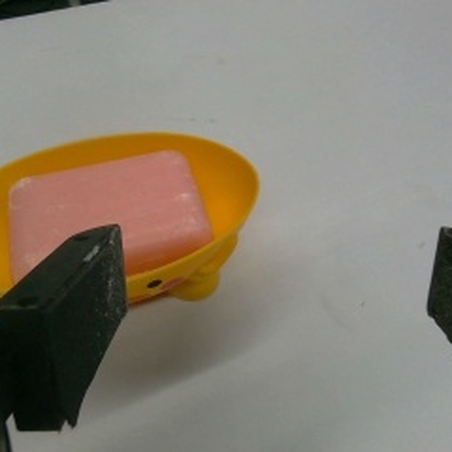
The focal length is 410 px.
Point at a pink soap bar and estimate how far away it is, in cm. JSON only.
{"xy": [136, 193], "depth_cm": 16.7}
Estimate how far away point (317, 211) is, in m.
0.24
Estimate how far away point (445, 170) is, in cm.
26.6
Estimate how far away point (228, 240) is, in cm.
16.2
